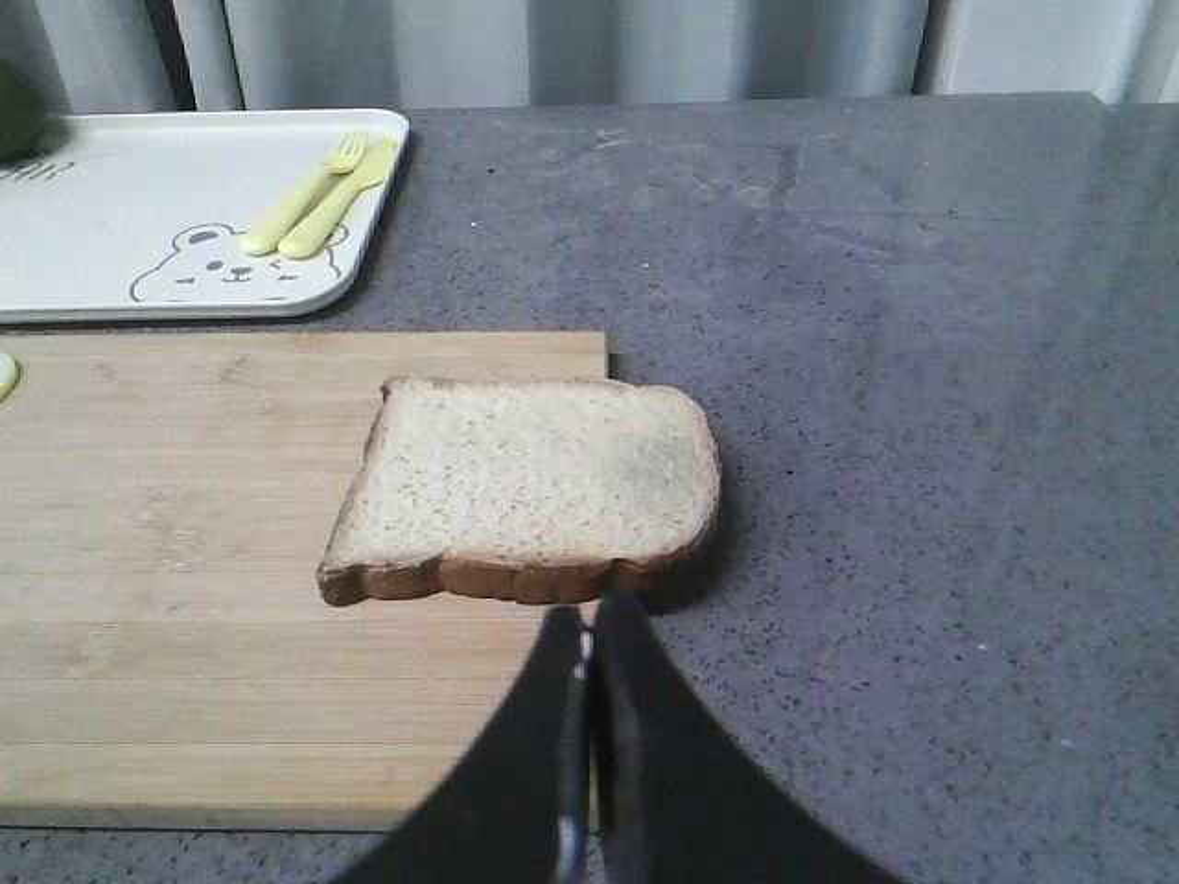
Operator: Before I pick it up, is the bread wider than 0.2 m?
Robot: no
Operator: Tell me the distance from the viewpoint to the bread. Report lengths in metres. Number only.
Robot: 0.330
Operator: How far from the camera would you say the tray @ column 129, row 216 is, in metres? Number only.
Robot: 0.571
